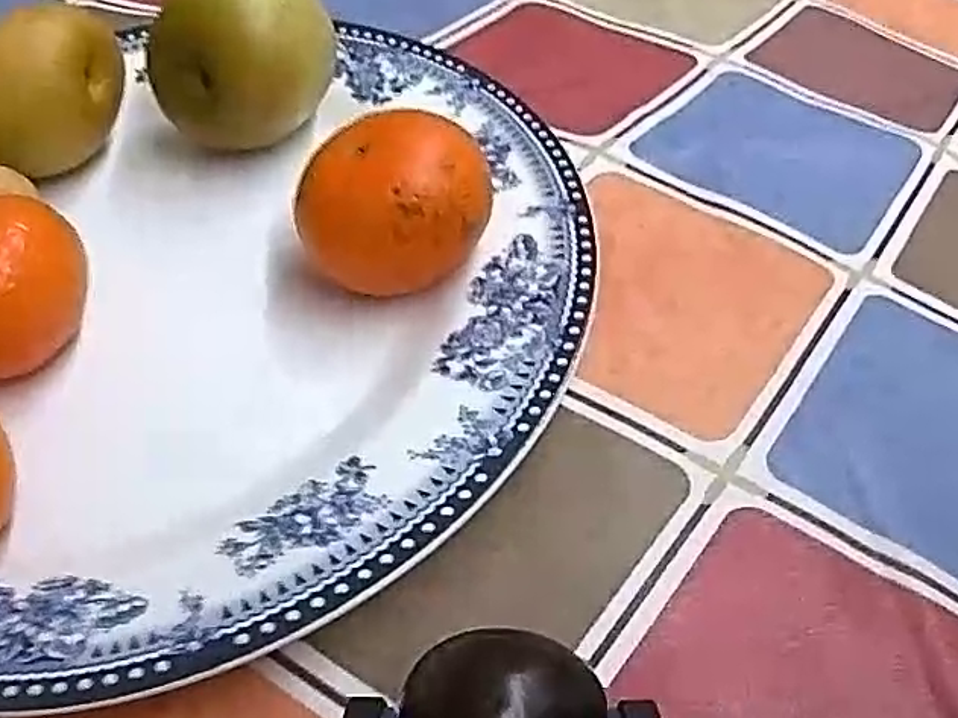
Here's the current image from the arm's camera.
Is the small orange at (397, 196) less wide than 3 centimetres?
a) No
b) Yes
a

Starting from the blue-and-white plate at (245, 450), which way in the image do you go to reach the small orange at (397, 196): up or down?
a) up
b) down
a

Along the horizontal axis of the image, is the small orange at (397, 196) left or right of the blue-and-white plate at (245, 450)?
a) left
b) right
b

